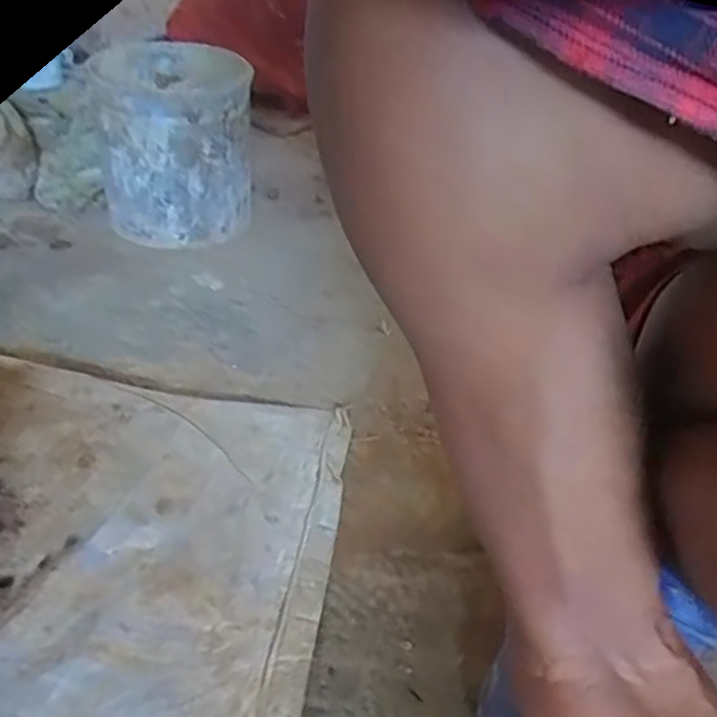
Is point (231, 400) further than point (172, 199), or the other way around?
point (172, 199)

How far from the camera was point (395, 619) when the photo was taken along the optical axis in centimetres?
50.4

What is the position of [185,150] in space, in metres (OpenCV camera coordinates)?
(-0.188, -0.226, 0.820)

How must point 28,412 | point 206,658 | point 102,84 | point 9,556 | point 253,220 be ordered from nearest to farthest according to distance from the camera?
point 206,658, point 9,556, point 28,412, point 102,84, point 253,220

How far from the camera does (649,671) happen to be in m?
0.301

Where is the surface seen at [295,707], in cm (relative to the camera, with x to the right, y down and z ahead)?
(-3.7, 20.8, 44.8)

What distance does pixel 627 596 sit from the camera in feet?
0.917

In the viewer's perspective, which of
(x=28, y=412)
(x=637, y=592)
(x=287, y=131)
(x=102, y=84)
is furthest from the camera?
(x=287, y=131)

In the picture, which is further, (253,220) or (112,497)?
(253,220)

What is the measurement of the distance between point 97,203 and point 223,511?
0.489 meters

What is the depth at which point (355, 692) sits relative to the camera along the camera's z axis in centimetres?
46.1

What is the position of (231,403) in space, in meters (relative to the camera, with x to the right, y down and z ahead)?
(-0.112, 0.040, 0.665)

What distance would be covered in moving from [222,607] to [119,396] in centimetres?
23.9

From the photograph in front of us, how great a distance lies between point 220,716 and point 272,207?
1.961ft

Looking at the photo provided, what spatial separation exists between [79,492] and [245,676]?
0.196 meters

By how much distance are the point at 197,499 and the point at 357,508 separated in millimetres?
121

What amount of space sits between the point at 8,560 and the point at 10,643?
0.075 m

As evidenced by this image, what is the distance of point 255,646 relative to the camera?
1.567 feet

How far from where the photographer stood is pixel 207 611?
494mm

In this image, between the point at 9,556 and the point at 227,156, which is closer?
the point at 9,556

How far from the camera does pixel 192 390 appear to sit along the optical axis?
67.4 cm

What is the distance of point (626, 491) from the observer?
0.851 feet

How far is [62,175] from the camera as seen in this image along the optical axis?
911 mm
